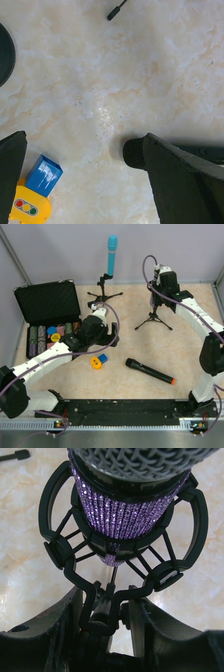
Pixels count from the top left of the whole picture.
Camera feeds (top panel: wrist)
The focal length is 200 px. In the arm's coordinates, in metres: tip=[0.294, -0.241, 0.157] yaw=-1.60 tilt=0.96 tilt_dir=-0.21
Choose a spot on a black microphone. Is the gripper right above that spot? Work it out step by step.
Black microphone: at (217, 155)
Going straight down, the gripper lands at: (57, 132)
Gap right in the picture: about 0.247 m
Gap up in the picture: about -0.037 m
Picture right, in the arm's axes = (cos(yaw), sin(yaw)) = (cos(-1.60), sin(-1.60)) = (-0.029, -1.000)
Picture up, in the arm's axes = (-sin(yaw), cos(yaw)) = (1.000, -0.029)
Move = gap right * picture right + gap up * picture up = 0.247 * (-0.029, -1.000) + (-0.037) * (1.000, -0.029) = (-0.044, -0.246) m
New position = tip + move = (0.294, -0.241) + (-0.044, -0.246) = (0.250, -0.487) m
Distance to move = sqrt((-0.044)^2 + (-0.246)^2) = 0.250 m
Lined up (within 0.02 m)? 0.250 >= 0.02, so no
